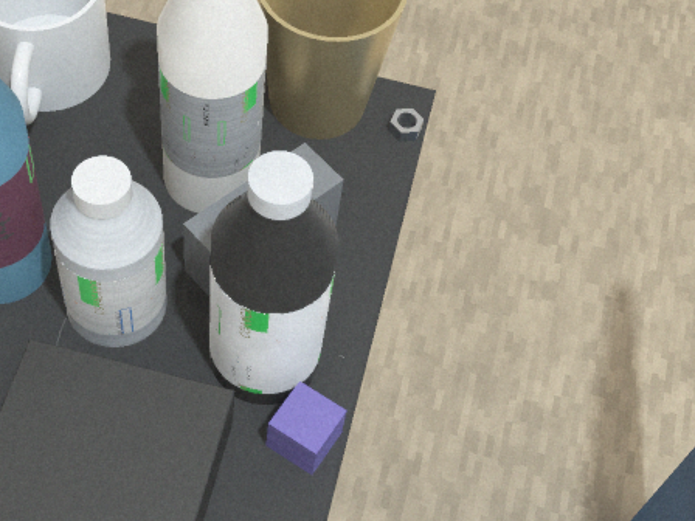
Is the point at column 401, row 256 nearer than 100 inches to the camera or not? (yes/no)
yes
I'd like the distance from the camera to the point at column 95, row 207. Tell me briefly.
The point at column 95, row 207 has a depth from the camera of 24.1 inches.
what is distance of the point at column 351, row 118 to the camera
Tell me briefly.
The depth of the point at column 351, row 118 is 31.2 inches.
